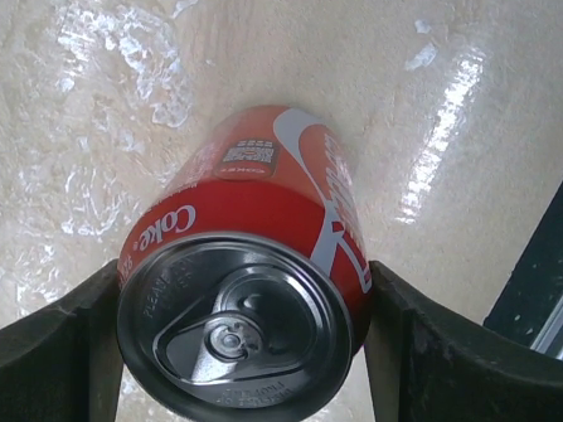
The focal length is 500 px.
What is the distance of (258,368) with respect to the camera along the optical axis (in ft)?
0.35

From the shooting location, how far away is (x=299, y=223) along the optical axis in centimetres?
10.5

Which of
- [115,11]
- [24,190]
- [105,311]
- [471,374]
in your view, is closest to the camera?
[471,374]

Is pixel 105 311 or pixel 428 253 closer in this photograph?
pixel 105 311

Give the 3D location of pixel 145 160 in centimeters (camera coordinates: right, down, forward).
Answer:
(-6.0, -2.2, 21.6)

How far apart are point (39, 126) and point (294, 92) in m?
0.11

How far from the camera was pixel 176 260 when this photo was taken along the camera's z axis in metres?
0.10

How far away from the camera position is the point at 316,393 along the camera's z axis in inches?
4.35

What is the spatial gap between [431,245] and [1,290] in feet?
0.68

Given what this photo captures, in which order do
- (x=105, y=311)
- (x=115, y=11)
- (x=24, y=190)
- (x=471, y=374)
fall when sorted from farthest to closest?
(x=24, y=190) > (x=115, y=11) > (x=105, y=311) > (x=471, y=374)

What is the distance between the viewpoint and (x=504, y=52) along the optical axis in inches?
8.08

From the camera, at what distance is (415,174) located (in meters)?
0.22

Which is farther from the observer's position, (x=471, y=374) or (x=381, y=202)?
(x=381, y=202)

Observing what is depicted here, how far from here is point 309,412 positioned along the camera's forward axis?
0.11 m

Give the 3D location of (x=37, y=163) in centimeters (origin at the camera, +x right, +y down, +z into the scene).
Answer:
(-11.0, -2.2, 21.5)

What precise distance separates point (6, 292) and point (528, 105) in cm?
25.4

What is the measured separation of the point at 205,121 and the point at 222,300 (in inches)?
4.87

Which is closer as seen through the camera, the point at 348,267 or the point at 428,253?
the point at 348,267

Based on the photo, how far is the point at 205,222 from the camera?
10.2 cm

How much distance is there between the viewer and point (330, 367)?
107 mm

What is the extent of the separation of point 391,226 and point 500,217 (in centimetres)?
4.9

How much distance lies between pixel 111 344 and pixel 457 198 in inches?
7.03

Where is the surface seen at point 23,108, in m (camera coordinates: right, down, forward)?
(-0.112, -0.044, 0.208)
